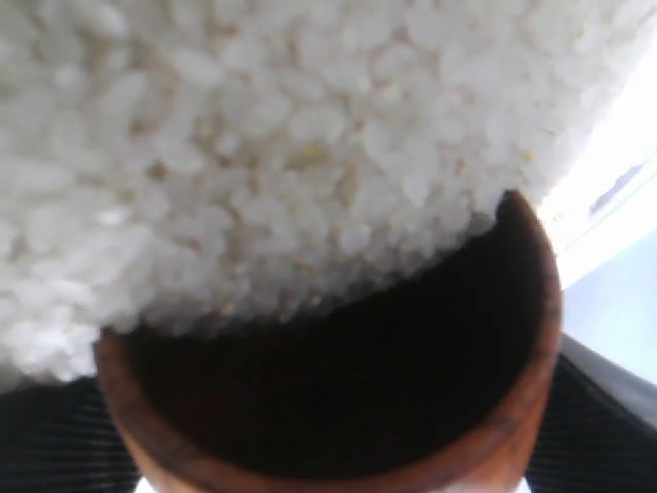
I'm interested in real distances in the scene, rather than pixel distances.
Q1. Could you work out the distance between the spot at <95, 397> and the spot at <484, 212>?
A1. approx 0.075 metres

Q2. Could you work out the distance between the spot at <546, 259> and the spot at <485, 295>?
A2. approx 0.019 metres

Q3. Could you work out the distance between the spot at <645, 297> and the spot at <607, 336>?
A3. approx 0.055 metres

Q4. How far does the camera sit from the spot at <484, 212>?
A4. About 0.097 metres.

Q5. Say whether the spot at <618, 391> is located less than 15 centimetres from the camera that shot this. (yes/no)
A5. yes

